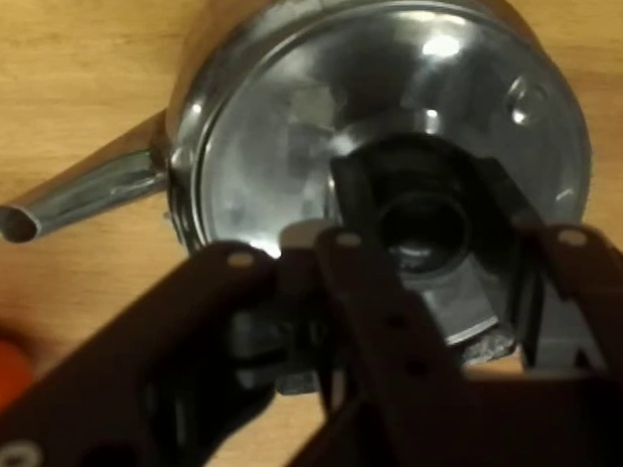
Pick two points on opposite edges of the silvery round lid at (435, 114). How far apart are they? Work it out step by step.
Physical size ≈ 8.6 cm
Edges: (204, 140), (574, 99)
Size in pixels = sqrt((574 - 204)^2 + (140 - 99)^2) = 372 px
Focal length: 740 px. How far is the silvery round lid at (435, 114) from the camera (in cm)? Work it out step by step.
Depth = focal length * physical size / size in pixels = 740 * 8.6 / 372 = 17.1 cm
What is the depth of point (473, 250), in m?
0.167
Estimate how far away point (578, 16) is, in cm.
25.3
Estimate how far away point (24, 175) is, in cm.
26.9
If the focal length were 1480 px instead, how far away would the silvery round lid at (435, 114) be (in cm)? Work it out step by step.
Depth = focal length * physical size / size in pixels = 1480 * 8.6 / 372 = 34.2 cm
